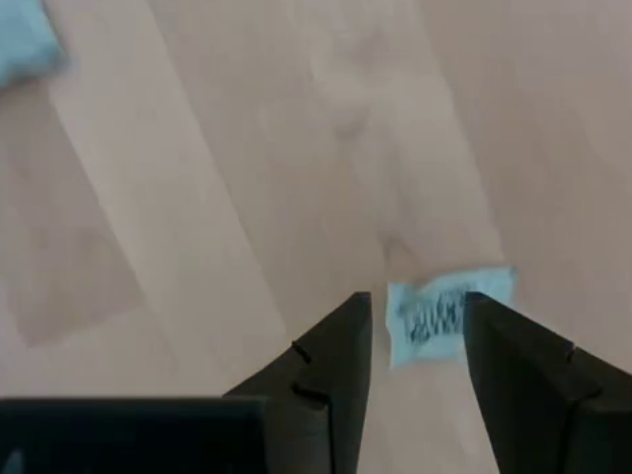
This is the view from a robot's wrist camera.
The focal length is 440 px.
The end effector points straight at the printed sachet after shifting 2 cm right and 4 cm down.
